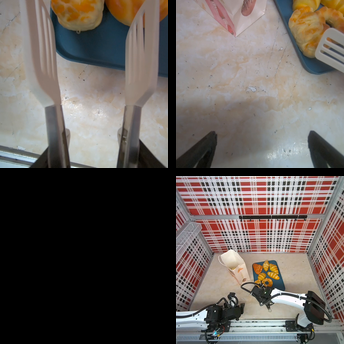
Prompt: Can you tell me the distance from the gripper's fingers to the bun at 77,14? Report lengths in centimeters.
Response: 11.9 cm

